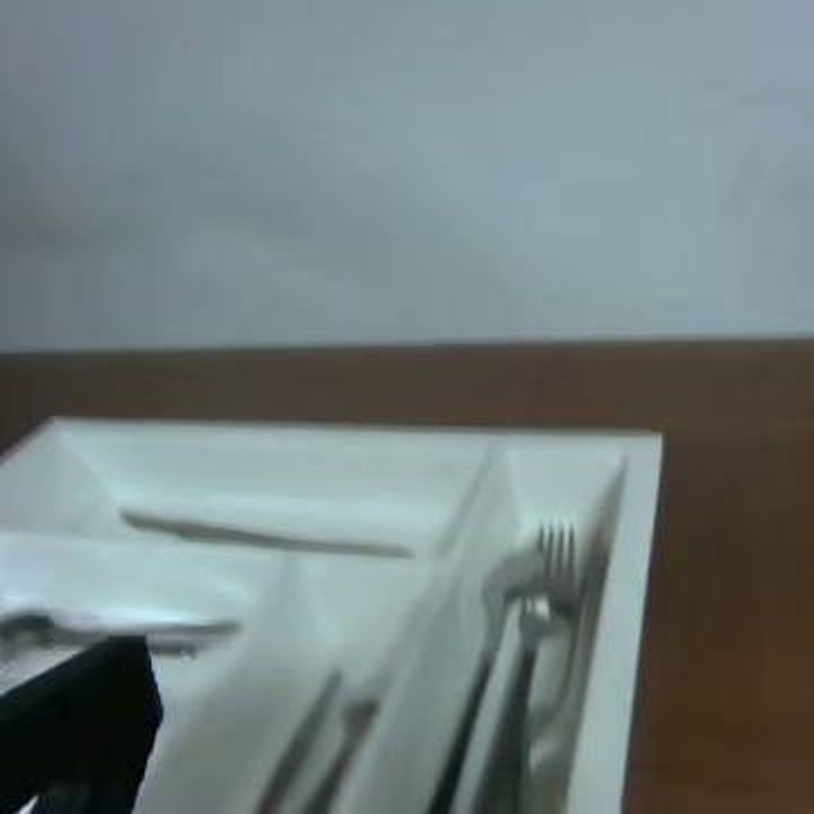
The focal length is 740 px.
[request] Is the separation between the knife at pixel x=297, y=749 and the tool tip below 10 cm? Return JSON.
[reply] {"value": false}
